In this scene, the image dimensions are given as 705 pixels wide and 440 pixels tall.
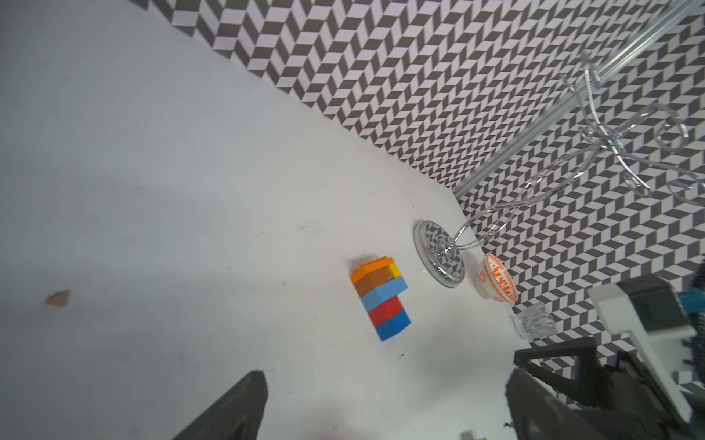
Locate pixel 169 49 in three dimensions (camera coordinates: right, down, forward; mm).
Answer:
(-267, -229, 321)

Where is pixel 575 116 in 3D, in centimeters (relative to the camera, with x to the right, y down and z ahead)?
(58.6, -33.1, 71.8)

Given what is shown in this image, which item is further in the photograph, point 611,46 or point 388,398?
point 611,46

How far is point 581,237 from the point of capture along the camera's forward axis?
27.01 inches

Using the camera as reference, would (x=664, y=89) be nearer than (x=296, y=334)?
No

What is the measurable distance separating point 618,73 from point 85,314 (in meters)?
1.079

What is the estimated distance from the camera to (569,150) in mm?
723

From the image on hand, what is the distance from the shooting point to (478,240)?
2.685 ft

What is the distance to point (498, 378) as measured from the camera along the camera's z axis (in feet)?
1.474

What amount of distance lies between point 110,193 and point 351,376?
26.4 centimetres

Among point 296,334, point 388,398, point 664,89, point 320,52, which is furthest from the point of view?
point 664,89

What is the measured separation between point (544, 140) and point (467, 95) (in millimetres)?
338

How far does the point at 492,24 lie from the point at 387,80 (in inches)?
8.93

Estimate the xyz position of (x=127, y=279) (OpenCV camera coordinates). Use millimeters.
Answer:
(-181, 30, 180)

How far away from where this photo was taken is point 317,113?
1.636 ft

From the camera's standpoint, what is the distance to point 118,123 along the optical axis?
0.231m

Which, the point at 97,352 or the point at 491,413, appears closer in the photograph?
the point at 97,352

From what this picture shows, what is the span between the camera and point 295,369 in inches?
8.89

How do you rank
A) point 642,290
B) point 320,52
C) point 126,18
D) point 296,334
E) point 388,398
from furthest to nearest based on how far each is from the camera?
point 320,52, point 126,18, point 388,398, point 296,334, point 642,290

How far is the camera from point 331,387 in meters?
0.241

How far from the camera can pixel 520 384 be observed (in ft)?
0.281

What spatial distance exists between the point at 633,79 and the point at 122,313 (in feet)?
3.492

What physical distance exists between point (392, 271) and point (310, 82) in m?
0.375
